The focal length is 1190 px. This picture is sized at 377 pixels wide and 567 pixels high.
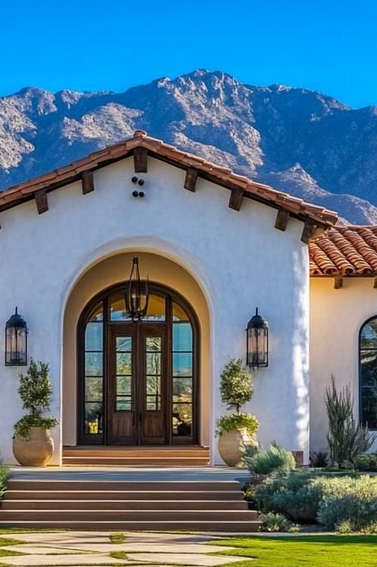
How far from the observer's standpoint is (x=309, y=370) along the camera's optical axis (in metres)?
22.2

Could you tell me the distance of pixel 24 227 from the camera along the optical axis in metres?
20.3

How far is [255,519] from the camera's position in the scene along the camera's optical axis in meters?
15.7

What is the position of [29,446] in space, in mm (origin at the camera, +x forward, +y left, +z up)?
(18999, 2580, -2622)

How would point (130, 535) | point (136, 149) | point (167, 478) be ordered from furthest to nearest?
1. point (136, 149)
2. point (167, 478)
3. point (130, 535)

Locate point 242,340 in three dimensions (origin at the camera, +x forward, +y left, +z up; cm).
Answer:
(2022, -92, -97)

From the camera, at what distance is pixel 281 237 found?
67.2 feet

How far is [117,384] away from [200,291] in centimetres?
234

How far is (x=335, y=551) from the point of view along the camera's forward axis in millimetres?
12587

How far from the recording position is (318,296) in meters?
22.6

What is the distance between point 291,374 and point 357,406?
2.55 metres

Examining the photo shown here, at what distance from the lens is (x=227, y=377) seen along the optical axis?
19859 mm

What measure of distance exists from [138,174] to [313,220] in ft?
10.1

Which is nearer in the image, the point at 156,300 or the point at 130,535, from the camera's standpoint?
the point at 130,535

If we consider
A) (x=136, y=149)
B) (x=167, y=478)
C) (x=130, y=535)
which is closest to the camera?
(x=130, y=535)

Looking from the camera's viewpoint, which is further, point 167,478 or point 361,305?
point 361,305

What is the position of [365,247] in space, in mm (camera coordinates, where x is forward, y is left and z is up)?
(23608, -3472, 694)

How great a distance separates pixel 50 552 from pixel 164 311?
10558 mm

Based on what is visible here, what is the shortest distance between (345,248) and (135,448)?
228 inches

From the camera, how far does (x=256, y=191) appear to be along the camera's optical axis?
20.0 metres

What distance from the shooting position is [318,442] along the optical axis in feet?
71.7

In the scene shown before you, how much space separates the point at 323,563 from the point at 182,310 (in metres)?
11.4

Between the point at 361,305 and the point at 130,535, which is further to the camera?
the point at 361,305
